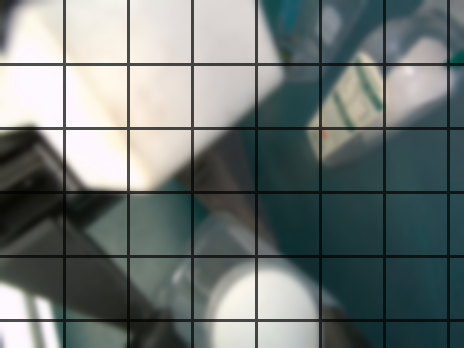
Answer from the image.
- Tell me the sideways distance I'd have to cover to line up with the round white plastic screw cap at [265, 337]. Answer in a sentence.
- The sideways correction needed to align the end effector with the round white plastic screw cap at [265, 337] is 0.7 centimetres right.
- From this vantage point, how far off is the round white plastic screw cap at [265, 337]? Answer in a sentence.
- Measured from the camera, the round white plastic screw cap at [265, 337] is 8.6 centimetres away.
